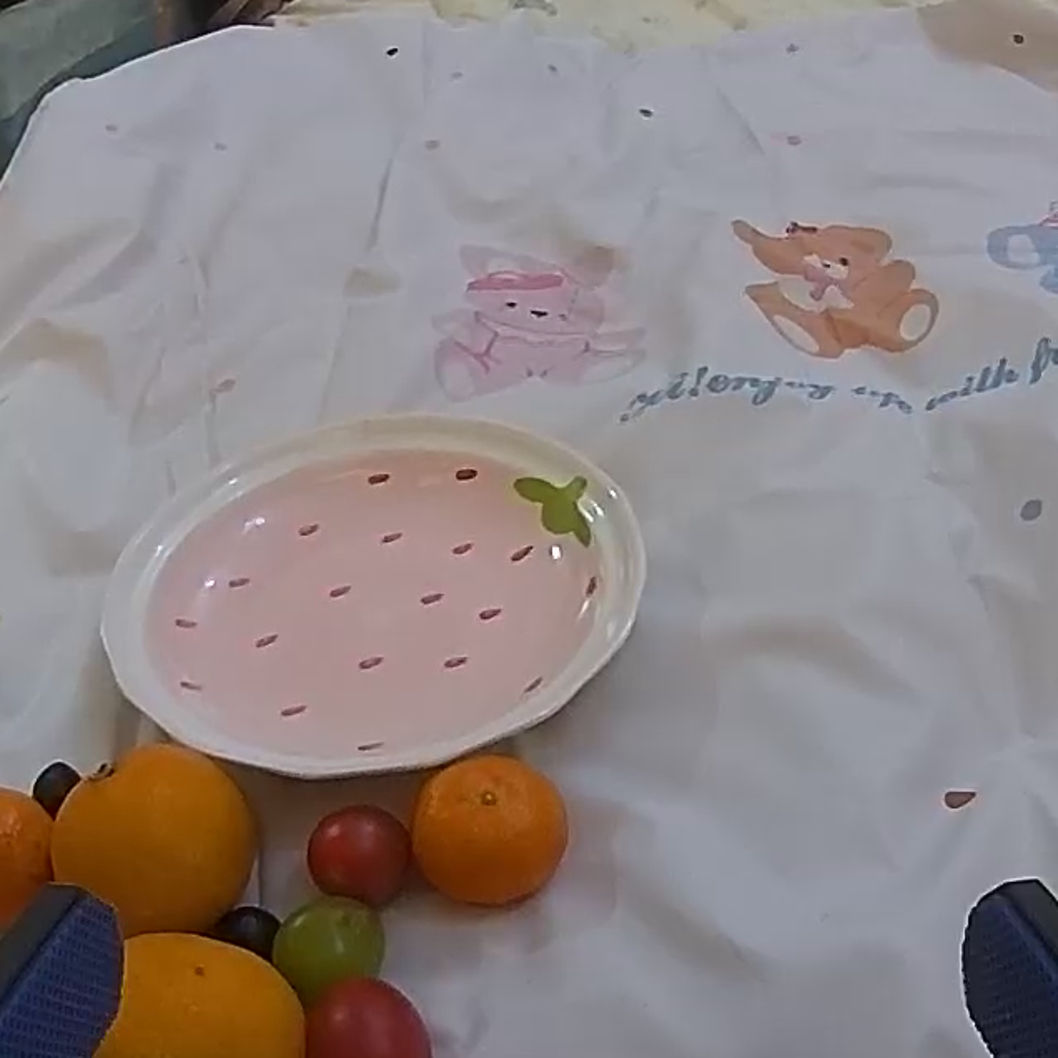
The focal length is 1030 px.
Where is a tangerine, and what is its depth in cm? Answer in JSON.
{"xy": [486, 834], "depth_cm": 27.9}
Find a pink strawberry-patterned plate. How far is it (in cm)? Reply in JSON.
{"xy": [385, 594], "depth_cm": 39.6}
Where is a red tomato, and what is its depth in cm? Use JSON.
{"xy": [366, 1037], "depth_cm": 23.4}
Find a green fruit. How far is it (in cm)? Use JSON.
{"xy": [330, 939], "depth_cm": 26.4}
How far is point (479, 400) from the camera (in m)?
0.483
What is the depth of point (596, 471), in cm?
40.2
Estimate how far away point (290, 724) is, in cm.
34.4
